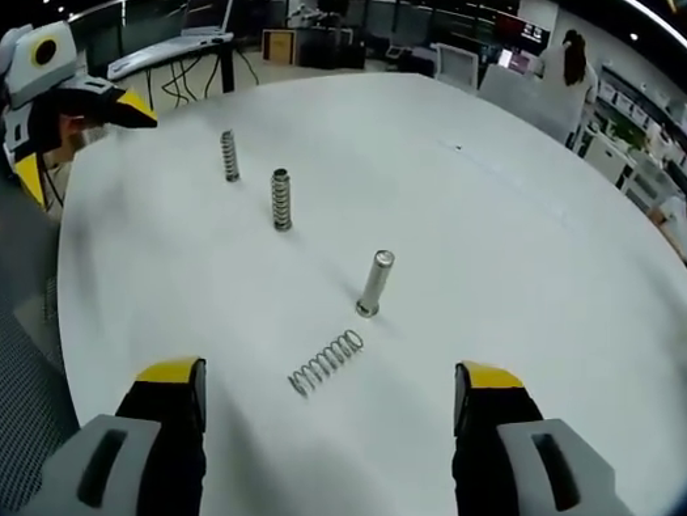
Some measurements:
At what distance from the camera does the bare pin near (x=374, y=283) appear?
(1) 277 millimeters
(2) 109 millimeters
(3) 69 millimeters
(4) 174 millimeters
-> 4
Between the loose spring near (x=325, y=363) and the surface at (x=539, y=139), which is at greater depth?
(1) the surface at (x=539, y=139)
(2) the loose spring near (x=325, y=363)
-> 1
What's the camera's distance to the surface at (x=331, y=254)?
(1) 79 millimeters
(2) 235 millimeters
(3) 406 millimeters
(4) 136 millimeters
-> 2
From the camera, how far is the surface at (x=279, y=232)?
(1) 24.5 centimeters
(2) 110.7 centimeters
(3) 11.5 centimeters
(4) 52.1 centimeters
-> 1
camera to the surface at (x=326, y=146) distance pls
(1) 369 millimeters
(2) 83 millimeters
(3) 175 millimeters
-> 1
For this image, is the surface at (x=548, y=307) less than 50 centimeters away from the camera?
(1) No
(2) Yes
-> 2
